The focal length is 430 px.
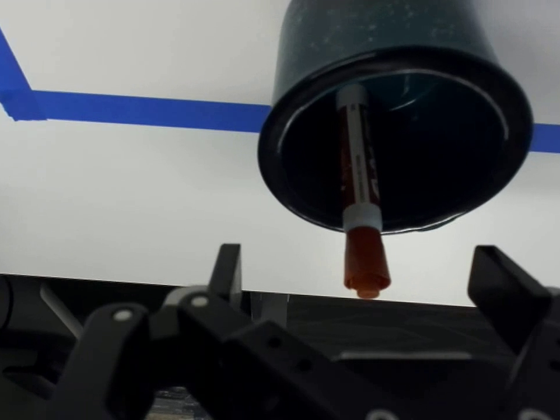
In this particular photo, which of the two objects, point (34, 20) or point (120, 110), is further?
point (120, 110)

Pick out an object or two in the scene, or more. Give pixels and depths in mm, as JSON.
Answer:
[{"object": "marker", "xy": [360, 170], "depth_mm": 185}, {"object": "mug", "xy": [387, 29], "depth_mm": 140}, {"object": "counter", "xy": [118, 186], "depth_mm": 336}]

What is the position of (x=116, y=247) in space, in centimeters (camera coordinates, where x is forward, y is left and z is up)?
(41.1, 15.8, -3.6)

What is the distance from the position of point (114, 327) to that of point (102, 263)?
0.363 metres

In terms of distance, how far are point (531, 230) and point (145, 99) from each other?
1.015 feet

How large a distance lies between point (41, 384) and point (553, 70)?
1.171m

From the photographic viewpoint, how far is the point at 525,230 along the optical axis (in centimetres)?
34.9

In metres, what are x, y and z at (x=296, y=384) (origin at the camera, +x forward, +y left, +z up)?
(0.079, -0.003, -0.032)

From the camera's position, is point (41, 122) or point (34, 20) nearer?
point (34, 20)

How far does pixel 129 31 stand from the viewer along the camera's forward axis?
0.754ft

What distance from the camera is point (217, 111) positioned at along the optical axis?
0.882 feet

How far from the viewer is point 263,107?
26.4 centimetres

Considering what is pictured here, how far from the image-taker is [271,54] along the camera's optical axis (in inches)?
9.27

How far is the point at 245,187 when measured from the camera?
0.327 m

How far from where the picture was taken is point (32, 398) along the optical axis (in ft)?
3.564

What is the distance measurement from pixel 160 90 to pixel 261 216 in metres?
0.136

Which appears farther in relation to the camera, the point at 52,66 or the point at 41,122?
the point at 41,122

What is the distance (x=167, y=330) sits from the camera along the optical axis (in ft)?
0.365
